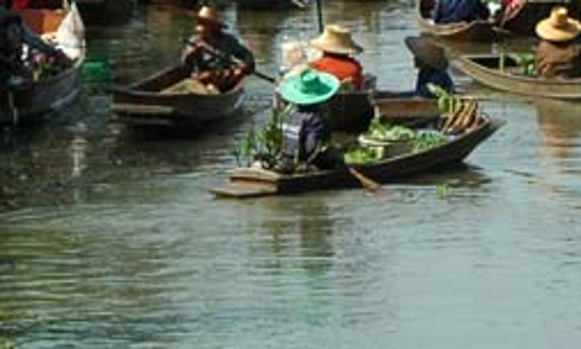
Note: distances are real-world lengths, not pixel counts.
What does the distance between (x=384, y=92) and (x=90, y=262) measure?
7.35 meters

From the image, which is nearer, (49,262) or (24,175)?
(49,262)

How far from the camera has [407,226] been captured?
3015cm

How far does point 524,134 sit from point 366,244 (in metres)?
7.24

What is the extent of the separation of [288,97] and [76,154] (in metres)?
5.25

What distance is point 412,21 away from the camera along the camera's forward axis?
1923 inches

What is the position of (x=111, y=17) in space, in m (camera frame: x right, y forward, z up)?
(-2.91, 47.64, 2.56)

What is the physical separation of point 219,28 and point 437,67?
338 cm

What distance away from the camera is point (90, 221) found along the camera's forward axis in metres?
30.9

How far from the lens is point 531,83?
3795cm

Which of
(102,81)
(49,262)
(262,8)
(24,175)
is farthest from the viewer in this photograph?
(262,8)

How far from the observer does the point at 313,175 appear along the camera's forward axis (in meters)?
30.7

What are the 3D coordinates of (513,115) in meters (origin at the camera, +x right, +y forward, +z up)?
(2.81, 37.32, 0.74)

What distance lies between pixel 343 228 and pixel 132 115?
6.29 m

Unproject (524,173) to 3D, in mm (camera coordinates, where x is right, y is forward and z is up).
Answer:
(2660, 33581, 15)

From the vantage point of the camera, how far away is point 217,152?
3492cm

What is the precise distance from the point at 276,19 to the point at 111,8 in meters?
3.30

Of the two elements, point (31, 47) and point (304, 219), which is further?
point (31, 47)

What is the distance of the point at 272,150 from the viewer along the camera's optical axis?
102 feet

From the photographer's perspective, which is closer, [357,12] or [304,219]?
[304,219]

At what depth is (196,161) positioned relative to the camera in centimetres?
3441

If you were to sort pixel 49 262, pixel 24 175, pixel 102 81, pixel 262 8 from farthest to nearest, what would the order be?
1. pixel 262 8
2. pixel 102 81
3. pixel 24 175
4. pixel 49 262

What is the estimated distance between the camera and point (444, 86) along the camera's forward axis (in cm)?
3485
